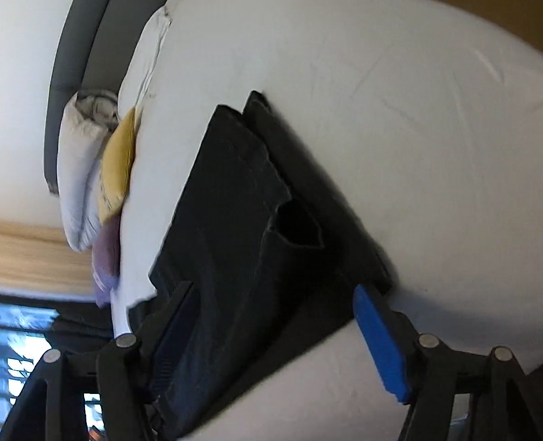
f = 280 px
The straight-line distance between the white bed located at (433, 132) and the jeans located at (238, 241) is 156 millimetres.
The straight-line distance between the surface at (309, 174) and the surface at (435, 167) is 78 millimetres.
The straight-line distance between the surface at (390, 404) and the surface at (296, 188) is 133 millimetres.
